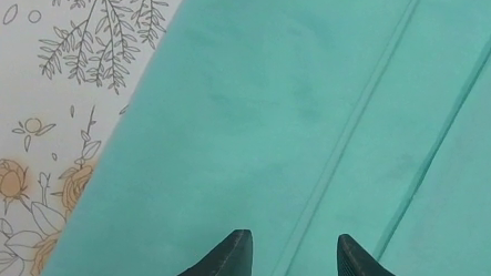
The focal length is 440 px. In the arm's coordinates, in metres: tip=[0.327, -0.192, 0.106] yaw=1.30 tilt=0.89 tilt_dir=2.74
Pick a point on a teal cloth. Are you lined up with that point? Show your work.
Teal cloth: at (396, 84)
Spot straight below the gripper: (267, 222)
Gap right in the picture ≈ 0.073 m
Gap up in the picture ≈ 0.077 m
Picture right, in the arm's axes = (cos(yaw), sin(yaw)) = (cos(1.30), sin(1.30)) = (0.267, 0.964)
Picture up, in the arm's axes = (-sin(yaw), cos(yaw)) = (-0.964, 0.267)
Move = gap right × picture right + gap up × picture up = 0.073 × (0.267, 0.964) + 0.077 × (-0.964, 0.267) = (-0.055, 0.091) m
Goal = tip + move = (0.327, -0.192) + (-0.055, 0.091) = (0.272, -0.101) m
Length of the move = √((-0.055)² + 0.091²) = 0.106 m
Lined up (within 0.02 m)? 0.106 ≥ 0.02, so no
